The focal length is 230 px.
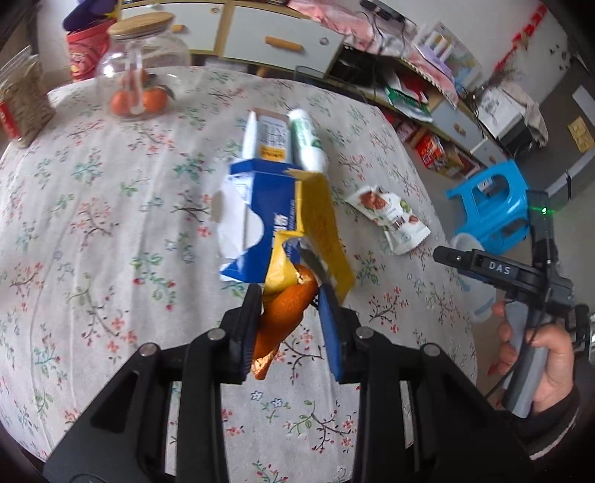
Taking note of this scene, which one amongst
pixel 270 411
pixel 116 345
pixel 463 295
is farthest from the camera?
pixel 463 295

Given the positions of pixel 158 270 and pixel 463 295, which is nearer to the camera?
pixel 158 270

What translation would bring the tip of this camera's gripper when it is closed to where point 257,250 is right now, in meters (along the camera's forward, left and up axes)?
(0.048, 0.024, 0.021)

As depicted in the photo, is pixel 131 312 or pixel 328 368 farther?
pixel 328 368

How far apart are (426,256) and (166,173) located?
1.094 feet

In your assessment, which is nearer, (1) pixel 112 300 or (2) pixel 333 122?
(1) pixel 112 300

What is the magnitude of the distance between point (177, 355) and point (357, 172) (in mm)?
296

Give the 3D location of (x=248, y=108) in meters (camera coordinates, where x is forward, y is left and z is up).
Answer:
(0.284, 0.057, 0.176)

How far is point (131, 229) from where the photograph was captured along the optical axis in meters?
0.17

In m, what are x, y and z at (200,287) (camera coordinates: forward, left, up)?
(0.170, 0.071, -0.043)

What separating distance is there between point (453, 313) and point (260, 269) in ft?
0.91

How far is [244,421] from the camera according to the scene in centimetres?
13.2

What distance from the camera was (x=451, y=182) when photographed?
110.5 cm

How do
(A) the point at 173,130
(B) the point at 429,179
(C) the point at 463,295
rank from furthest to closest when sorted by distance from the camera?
1. (B) the point at 429,179
2. (C) the point at 463,295
3. (A) the point at 173,130

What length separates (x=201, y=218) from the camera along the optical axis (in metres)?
0.20

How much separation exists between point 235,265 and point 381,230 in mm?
181

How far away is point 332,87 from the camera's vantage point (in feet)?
2.38

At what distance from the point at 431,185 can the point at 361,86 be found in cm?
60.9

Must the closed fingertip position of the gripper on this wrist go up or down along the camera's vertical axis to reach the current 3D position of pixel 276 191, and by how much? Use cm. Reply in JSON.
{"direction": "up", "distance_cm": 6.7}

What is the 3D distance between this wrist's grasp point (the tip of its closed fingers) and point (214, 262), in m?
0.08

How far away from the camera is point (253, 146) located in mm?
207

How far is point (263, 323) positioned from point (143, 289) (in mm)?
114

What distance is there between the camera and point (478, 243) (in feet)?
1.22

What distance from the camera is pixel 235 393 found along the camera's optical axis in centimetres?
14.2

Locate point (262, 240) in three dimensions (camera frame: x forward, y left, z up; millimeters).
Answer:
(179, 20, -5)

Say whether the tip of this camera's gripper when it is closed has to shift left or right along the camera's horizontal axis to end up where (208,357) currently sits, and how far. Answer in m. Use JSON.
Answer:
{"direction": "left", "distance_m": 0.025}

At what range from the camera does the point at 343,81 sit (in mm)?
701
